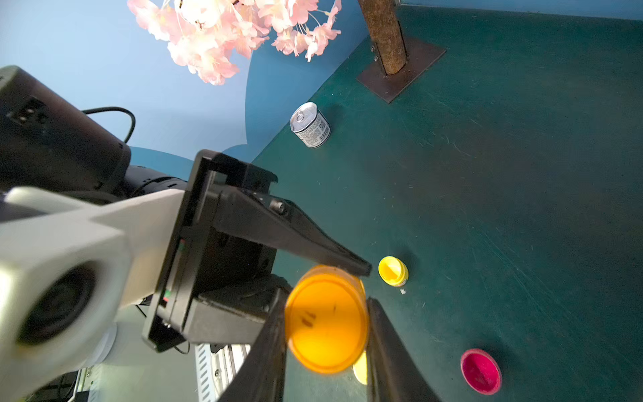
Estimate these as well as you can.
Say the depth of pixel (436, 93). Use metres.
0.413m
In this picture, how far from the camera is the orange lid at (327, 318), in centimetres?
8.3cm
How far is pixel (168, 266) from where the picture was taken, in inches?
4.7in
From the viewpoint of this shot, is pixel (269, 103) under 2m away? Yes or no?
yes
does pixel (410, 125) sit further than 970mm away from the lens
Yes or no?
no
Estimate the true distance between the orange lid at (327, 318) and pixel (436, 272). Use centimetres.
26.3cm
